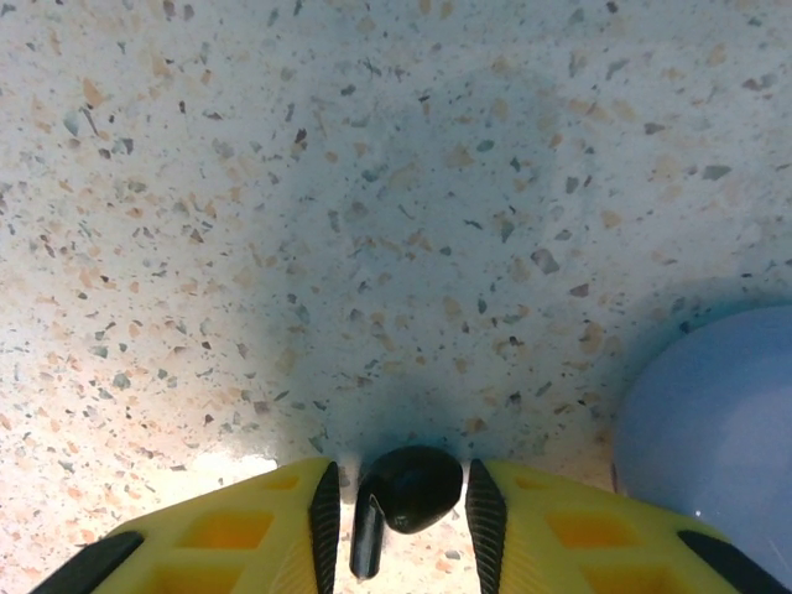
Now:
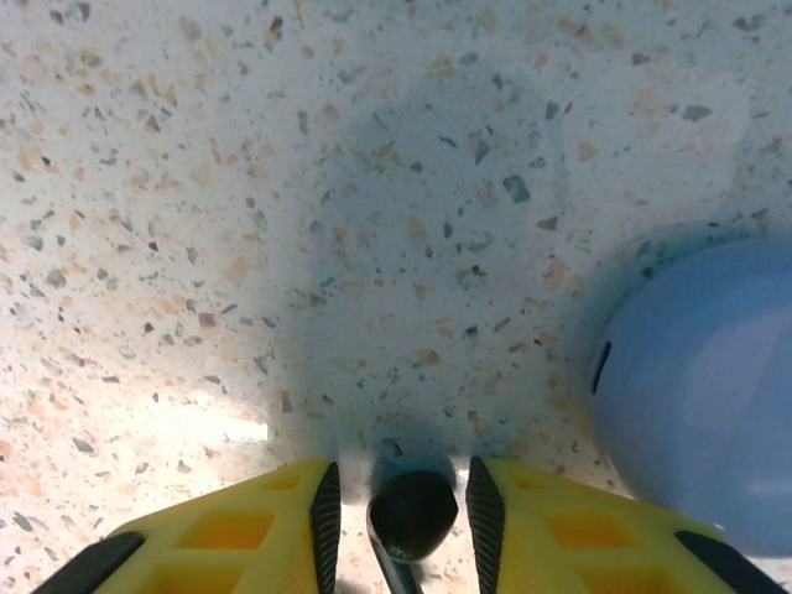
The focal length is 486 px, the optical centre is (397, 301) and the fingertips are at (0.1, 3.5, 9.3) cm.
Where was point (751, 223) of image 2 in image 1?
[786, 270]
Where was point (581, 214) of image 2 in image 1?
[611, 278]
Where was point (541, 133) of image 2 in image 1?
[563, 206]
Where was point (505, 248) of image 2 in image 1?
[540, 317]
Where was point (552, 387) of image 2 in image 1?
[598, 444]
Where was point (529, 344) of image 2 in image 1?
[572, 405]
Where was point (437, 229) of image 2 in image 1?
[471, 306]
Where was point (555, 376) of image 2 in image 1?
[601, 433]
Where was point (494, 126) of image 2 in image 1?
[516, 206]
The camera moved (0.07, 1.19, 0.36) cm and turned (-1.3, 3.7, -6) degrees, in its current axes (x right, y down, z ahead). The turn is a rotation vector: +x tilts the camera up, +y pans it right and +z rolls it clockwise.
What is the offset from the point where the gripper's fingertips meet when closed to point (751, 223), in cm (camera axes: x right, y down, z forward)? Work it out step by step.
Same point in image 1: (786, 270)
Lens distortion: small
With the camera's turn undone = (786, 270) rotated by (1.3, -3.7, 6) degrees = (739, 298)
Disparity in y = 298 - 223 = 75 px
Pixels from centre = 298 - 301 = -3 px
Depth = (focal length × move down - pixels from centre × move ahead) / disparity = (486 × 1.19 - (-3) × 0.36) / 75 = (578.34 - (-1.08)) / 75 = 579.42 / 75 = 7.7 cm
Right of the camera = (x - centre x) × depth / focal length = (751 - 397) × 7.7 / 486 = 5.6 cm
Down from the camera = (y - centre y) × depth / focal length = (223 - 301) × 7.7 / 486 = -1.2 cm
Offset = (right, down, depth) - fingertips = (5.6, -1.2, 7.7) - (0.1, 3.5, 9.3) = (5.5, -4.7, -1.6) cm
Would closing now pinch that exact spot? no
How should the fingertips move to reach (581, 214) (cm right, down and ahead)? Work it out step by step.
Same point in image 1: (611, 278)
Lens distortion: small
With the camera's turn undone = (611, 278) rotated by (1.3, -3.7, 6) degrees = (576, 288)
Disparity in y = 288 - 214 = 74 px
Pixels from centre = 288 - 301 = -13 px
Depth = (focal length × move down - pixels from centre × move ahead) / disparity = (486 × 1.19 - (-13) × 0.36) / 74 = (578.34 - (-4.68)) / 74 = 583.02 / 74 = 7.9 cm
Right of the camera = (x - centre x) × depth / focal length = (581 - 397) × 7.9 / 486 = 3.0 cm
Down from the camera = (y - centre y) × depth / focal length = (214 - 301) × 7.9 / 486 = -1.4 cm
Offset = (right, down, depth) - fingertips = (3.0, -1.4, 7.9) - (0.1, 3.5, 9.3) = (2.9, -4.9, -1.4) cm
Would closing now pinch that exact spot? no
